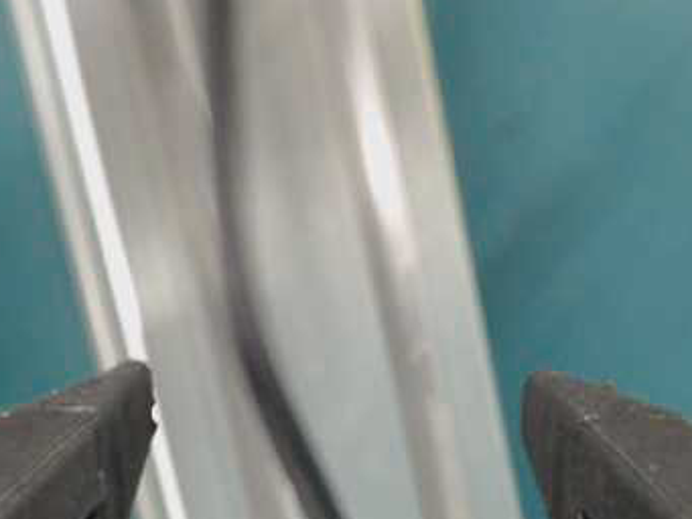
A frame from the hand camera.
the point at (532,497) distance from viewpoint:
25.7 centimeters.
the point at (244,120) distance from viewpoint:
20.8 centimeters.
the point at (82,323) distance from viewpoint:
22.1 centimeters.
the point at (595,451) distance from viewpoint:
12.1 centimeters.
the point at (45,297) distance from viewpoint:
21.9 centimeters.
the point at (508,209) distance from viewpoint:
25.5 centimeters.
